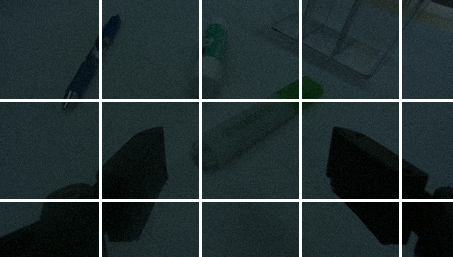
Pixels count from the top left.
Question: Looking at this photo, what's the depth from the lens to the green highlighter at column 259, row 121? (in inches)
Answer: 6.7

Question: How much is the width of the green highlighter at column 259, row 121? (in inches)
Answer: 0.9

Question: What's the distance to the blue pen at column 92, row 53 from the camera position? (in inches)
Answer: 8.7

